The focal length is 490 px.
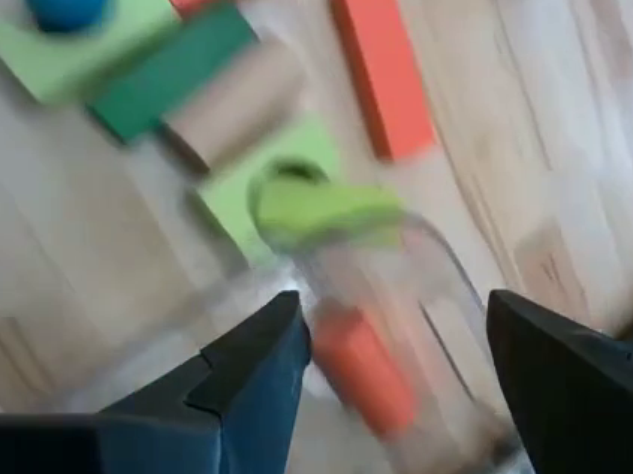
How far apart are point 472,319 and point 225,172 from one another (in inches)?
6.99

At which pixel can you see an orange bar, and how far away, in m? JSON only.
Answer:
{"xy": [382, 68], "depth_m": 0.240}

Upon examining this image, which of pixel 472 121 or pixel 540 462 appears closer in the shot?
pixel 540 462

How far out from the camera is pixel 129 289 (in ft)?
0.724

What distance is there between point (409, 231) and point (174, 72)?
0.472 feet

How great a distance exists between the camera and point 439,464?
293 millimetres

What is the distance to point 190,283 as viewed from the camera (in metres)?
0.230

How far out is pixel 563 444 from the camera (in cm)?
7.6

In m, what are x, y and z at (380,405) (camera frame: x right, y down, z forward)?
(0.032, 0.084, 0.241)

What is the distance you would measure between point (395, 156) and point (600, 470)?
19.5 cm

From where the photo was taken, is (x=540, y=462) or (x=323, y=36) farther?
(x=323, y=36)

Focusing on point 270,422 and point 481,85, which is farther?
point 481,85

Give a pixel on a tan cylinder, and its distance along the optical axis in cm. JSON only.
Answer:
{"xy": [235, 115], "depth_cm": 20.3}

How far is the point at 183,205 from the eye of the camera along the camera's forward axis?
0.226 meters

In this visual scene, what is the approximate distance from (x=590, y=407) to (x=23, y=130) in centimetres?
21.6

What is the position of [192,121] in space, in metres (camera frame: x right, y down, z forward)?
(-0.049, -0.046, 0.198)

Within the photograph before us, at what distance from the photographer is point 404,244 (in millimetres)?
271

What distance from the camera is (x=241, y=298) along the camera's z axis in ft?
0.785

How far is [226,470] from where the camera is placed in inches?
2.46

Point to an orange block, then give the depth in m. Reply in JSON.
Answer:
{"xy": [365, 370], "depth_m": 0.233}
